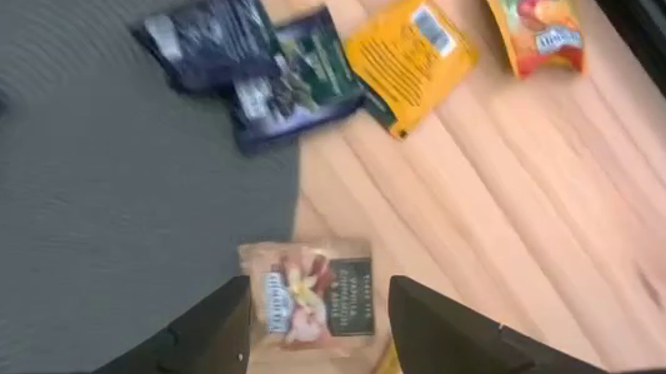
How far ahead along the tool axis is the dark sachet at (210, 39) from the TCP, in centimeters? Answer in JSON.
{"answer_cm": 13.4}
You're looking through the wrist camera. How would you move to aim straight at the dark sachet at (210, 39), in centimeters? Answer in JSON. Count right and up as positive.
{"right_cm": -5.1, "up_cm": 7.2}
